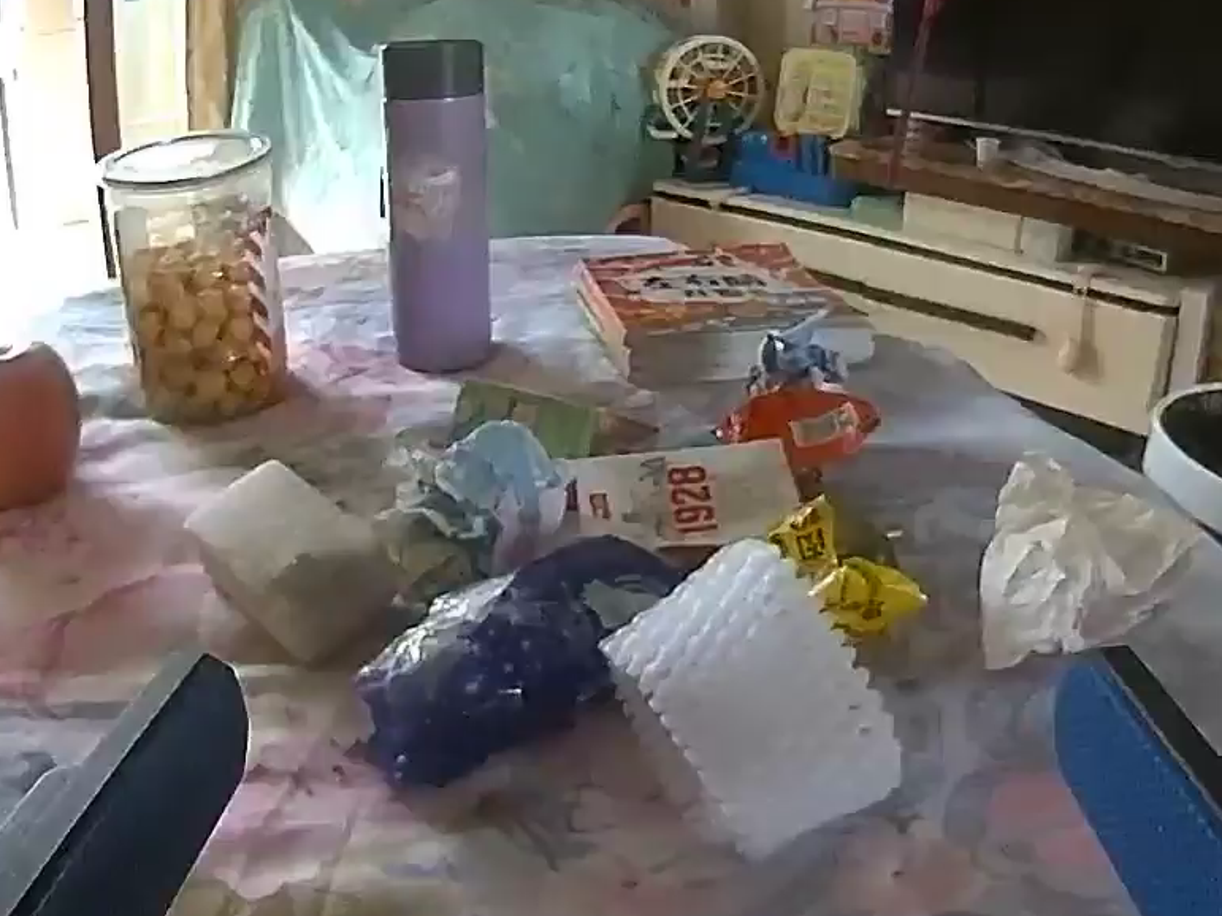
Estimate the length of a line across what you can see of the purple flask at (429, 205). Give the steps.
Real size ≈ 6.2 cm
Opposite edges: (389, 207), (487, 204)
Apparent size = √((487 − 389)² + (207 − 204)²) = 98 px
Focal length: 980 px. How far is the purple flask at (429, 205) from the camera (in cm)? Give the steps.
Distance = focal length × real size / apparent size = 980 × 6.2 / 98 = 62.0 cm
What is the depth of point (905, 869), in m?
0.254
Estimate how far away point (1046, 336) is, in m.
1.574
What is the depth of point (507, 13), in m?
2.099
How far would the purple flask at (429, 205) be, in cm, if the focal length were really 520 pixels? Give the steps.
Distance = focal length × real size / apparent size = 520 × 6.2 / 98 = 32.9 cm
